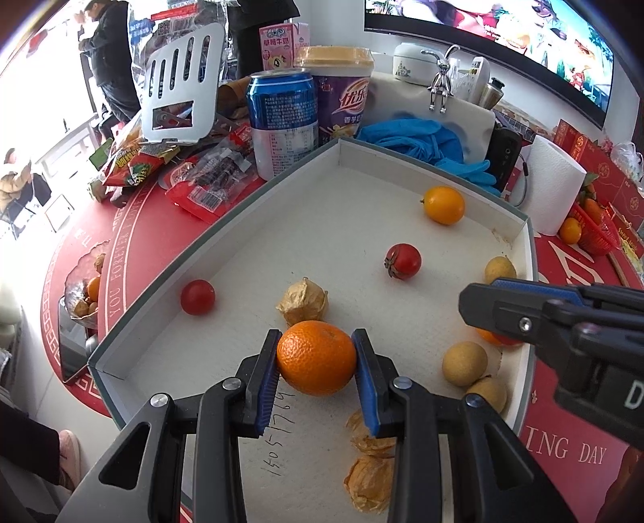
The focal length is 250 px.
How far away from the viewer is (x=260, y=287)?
0.518 feet

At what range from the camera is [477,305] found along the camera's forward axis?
0.088 m

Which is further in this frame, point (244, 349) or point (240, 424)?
point (244, 349)

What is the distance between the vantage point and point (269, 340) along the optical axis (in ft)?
0.348

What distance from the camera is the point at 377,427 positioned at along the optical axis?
2.51 inches

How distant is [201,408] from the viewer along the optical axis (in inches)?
2.46

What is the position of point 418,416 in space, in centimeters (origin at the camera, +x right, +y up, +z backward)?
(3.0, -4.2, -6.0)

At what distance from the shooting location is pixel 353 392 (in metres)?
0.118

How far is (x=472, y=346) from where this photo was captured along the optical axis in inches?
4.30

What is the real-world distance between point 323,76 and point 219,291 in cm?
20.6

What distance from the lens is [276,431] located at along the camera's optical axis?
0.106 m

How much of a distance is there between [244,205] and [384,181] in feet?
0.470

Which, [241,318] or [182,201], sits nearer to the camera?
[241,318]

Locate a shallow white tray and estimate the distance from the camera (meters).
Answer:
(403,155), 0.204 meters

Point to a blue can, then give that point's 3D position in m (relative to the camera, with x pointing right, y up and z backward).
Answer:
(284, 121), at (-0.027, 0.128, -0.178)

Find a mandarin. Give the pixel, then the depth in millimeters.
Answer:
(317, 358), 90 millimeters

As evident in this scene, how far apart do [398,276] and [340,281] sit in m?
0.038

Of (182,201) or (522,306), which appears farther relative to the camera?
(182,201)

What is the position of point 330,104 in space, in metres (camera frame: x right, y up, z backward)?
(0.013, 0.164, -0.198)

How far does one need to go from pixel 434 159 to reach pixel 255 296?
0.720 feet

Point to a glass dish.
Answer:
[87, 294]

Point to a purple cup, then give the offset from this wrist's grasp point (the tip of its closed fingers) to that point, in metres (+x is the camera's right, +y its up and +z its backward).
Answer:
(342, 97), offset (0.025, 0.204, -0.060)
